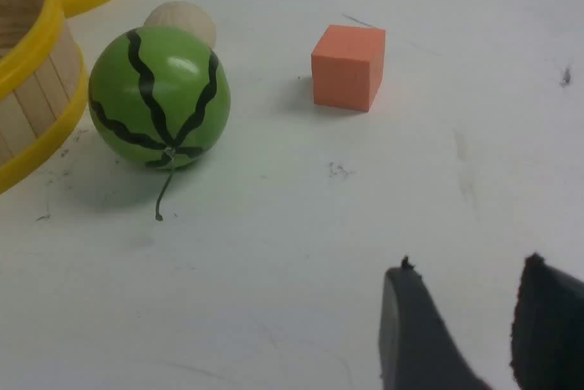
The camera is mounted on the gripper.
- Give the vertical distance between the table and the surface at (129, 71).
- approx. 6.7 centimetres
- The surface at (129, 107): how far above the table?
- approx. 5.5 centimetres
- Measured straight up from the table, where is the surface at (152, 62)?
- approx. 6.8 centimetres
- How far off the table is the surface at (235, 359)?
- approx. 0.0 centimetres
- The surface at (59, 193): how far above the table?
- approx. 0.0 centimetres
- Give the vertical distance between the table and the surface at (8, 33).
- approx. 2.8 centimetres
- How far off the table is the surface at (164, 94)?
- approx. 5.6 centimetres
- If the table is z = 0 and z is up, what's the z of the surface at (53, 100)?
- approx. 2.6 centimetres
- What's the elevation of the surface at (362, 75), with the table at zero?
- approx. 2.6 centimetres
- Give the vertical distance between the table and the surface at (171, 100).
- approx. 5.3 centimetres
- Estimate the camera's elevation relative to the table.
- approx. 21.4 centimetres
